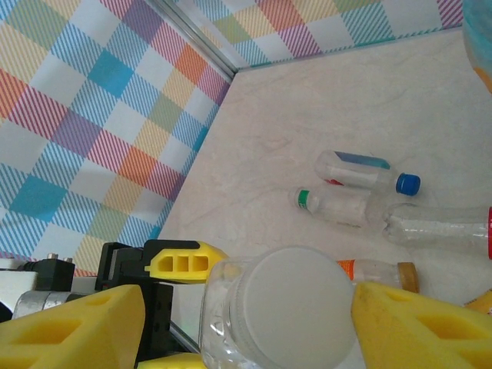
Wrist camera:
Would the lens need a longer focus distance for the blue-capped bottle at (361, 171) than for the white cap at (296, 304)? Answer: yes
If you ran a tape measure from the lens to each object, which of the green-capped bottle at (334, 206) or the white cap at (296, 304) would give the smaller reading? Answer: the white cap
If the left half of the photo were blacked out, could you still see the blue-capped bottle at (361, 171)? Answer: yes
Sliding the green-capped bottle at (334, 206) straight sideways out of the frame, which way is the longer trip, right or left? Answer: left
